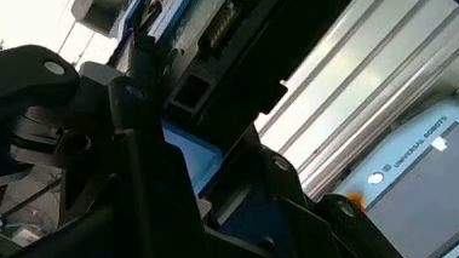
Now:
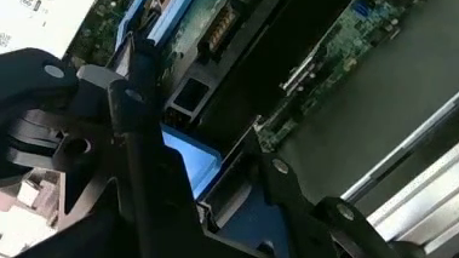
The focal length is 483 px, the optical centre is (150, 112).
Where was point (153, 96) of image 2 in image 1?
moved
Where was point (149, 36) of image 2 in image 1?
moved
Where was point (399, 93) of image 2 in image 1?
out of view
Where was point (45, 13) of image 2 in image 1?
out of view
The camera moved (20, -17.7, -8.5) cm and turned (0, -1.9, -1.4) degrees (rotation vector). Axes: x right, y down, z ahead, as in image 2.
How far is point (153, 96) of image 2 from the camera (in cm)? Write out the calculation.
In image 1: it moved, so can't triangulate
Depth ≈ 12.6 cm
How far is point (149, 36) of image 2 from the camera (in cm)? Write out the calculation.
In image 1: it moved, so can't triangulate
Depth ≈ 16.1 cm
